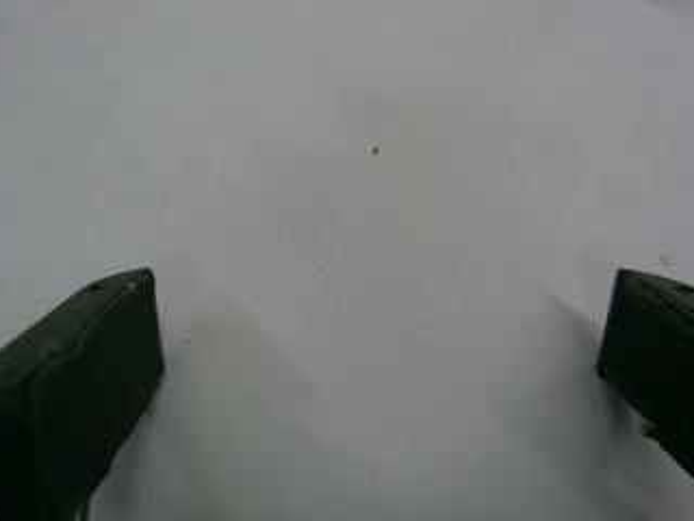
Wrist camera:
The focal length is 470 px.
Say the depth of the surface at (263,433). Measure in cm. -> 9.1 centimetres
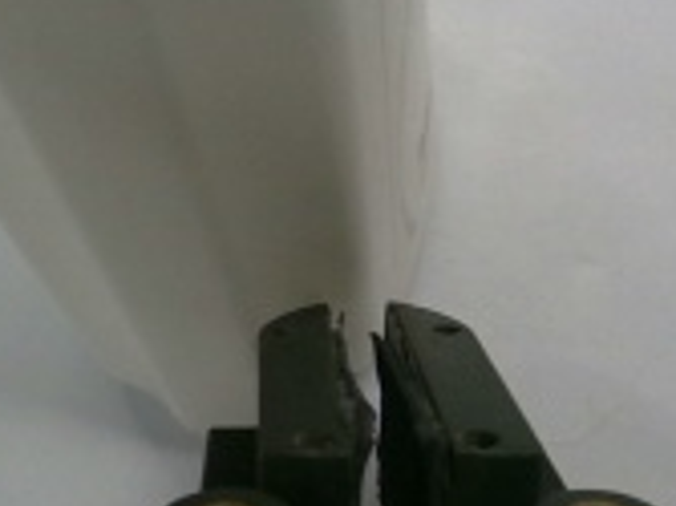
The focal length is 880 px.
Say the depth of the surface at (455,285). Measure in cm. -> 13.4 centimetres
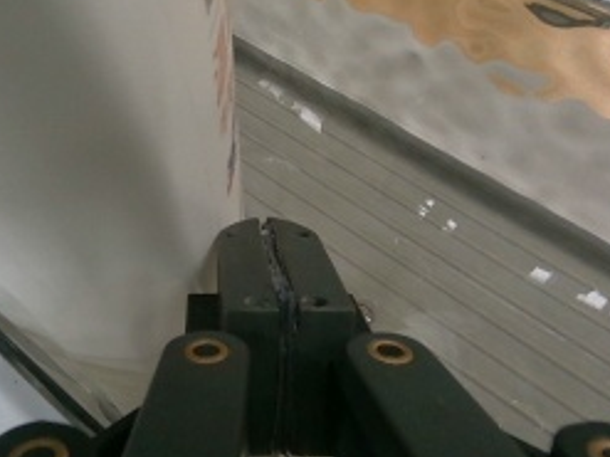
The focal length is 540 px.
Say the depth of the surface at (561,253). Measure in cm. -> 19.8 centimetres
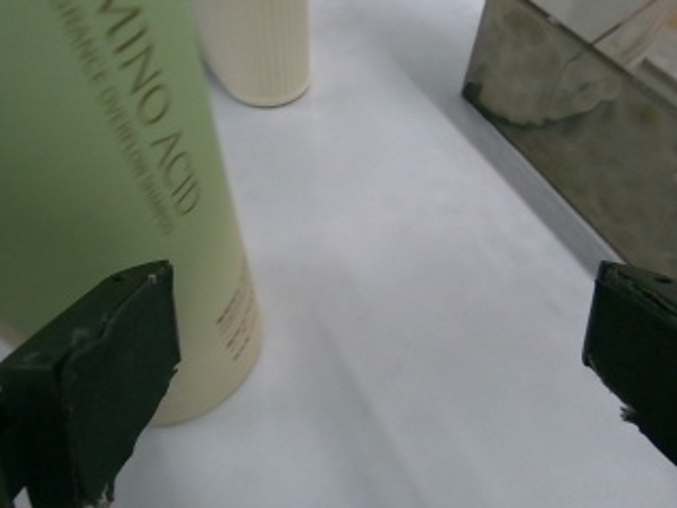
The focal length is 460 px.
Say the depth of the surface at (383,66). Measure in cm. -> 31.7 centimetres
